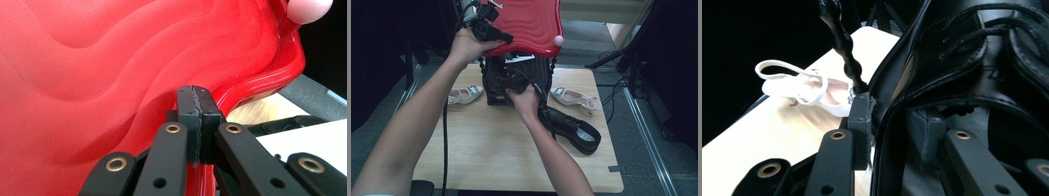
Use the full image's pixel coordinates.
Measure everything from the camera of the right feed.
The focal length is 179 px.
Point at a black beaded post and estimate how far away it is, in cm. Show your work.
Pixel: (843, 45)
Edges: (833, 48), (853, 42)
Apparent size = √((853 − 833)² + (48 − 42)²) = 21 px
Actual size ≈ 1.5 cm
Depth = focal length × actual size / apparent size = 179 × 1.5 / 21 = 12.8 cm
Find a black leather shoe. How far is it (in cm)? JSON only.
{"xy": [988, 60], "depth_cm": 7.6}
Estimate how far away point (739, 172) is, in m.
0.312
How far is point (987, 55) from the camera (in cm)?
7.7
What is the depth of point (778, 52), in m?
0.940
